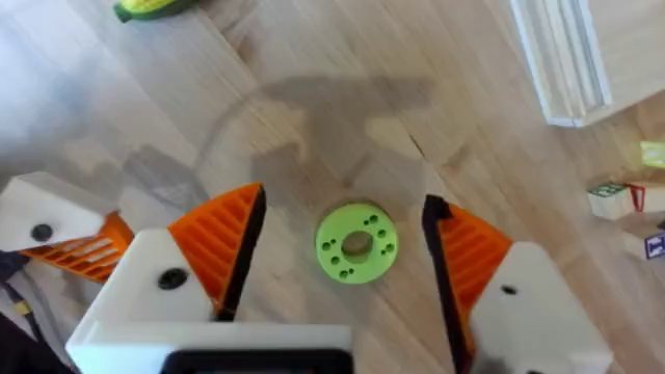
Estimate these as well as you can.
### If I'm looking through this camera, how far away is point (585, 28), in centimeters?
Around 35.5 cm.

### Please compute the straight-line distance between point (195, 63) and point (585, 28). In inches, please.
That's roughly 14.5 in.

